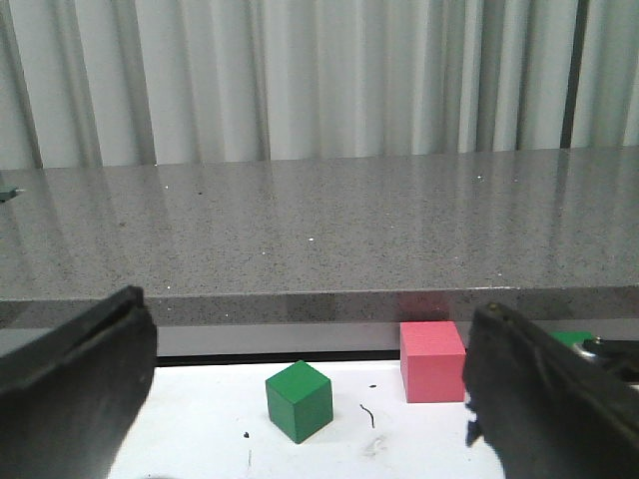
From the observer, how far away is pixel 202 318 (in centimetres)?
57.8

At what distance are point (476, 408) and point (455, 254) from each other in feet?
1.80

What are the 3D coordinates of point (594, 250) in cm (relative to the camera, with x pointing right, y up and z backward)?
(34.7, -4.3, -62.5)

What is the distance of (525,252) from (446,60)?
61.8cm

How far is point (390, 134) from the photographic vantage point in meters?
1.17

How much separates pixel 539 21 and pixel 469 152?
308 mm

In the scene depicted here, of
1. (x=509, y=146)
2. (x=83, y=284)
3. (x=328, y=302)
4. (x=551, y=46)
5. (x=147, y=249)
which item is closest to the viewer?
(x=328, y=302)

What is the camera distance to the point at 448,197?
854mm

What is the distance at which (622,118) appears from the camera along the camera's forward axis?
1.11 metres

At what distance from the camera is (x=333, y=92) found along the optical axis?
3.725 feet

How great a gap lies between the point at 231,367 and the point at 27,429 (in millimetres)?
549

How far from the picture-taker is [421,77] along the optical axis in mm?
1081

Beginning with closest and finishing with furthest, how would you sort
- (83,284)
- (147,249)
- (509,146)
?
(83,284)
(147,249)
(509,146)

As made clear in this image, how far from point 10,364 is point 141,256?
2.112 ft

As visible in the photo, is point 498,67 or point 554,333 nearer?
point 554,333

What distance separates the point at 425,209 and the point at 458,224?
8.0 centimetres

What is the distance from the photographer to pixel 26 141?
1.20 meters

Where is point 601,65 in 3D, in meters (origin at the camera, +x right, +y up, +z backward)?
(0.615, 0.333, -1.081)

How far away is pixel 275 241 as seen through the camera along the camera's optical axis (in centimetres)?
70.5

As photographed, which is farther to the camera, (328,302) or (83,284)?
(83,284)

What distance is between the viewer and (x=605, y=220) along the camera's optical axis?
0.72 m

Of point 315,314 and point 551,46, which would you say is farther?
point 551,46

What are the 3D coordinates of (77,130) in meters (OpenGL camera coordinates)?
(-0.590, 0.212, -1.199)
